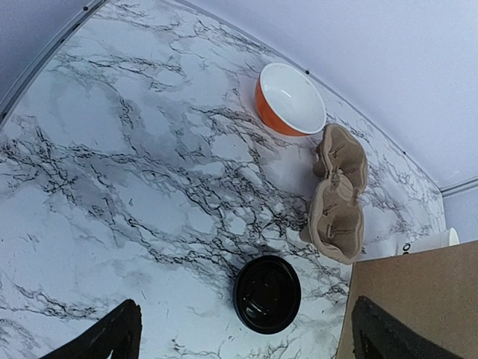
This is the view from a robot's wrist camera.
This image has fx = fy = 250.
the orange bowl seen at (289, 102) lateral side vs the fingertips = right
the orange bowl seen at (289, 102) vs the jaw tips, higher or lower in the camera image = higher
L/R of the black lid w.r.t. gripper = right
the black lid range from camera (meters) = 0.277
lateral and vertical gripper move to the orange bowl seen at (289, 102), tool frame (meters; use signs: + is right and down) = 0.068, -0.047
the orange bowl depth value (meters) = 0.369
